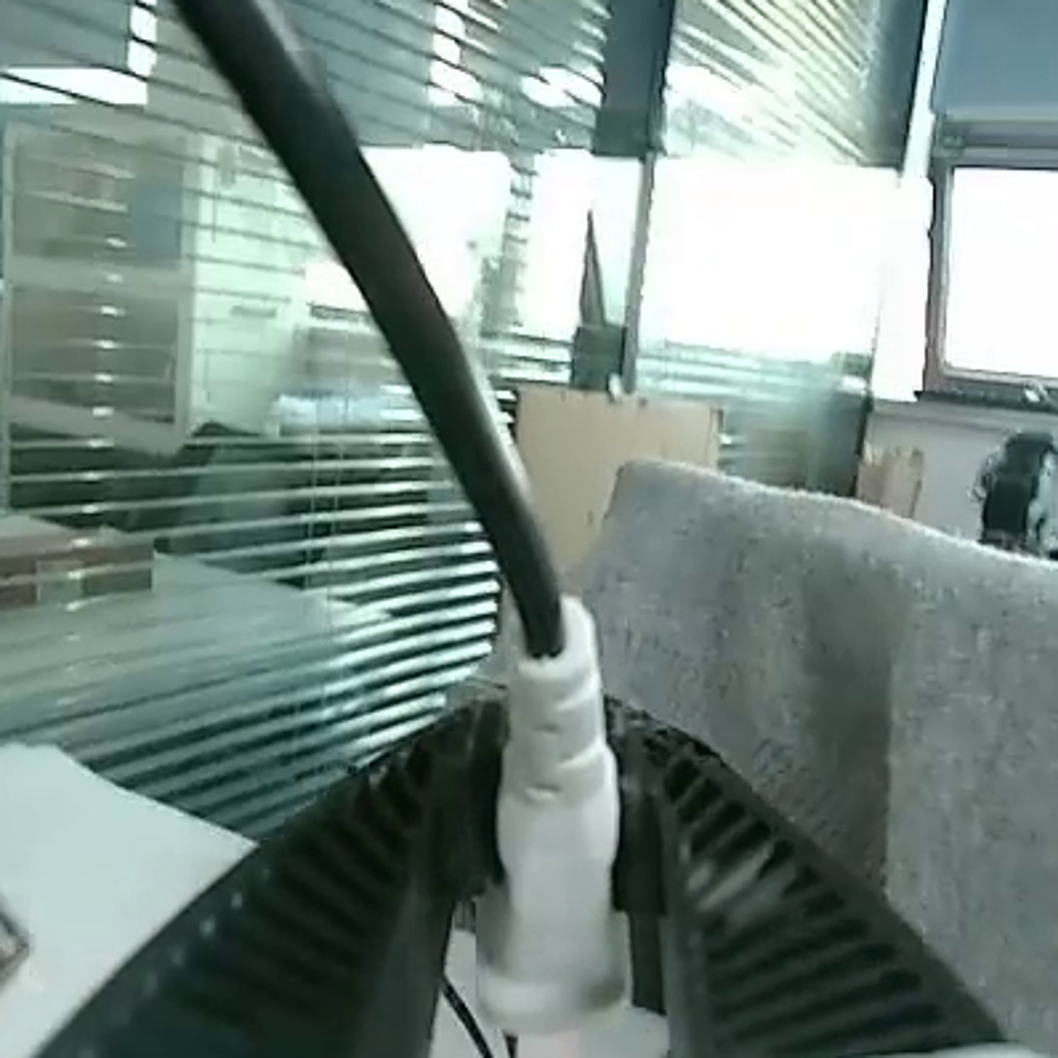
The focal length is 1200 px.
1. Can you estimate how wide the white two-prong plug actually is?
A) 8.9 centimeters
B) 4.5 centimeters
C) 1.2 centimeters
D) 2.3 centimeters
C
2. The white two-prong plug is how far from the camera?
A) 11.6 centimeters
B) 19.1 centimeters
A
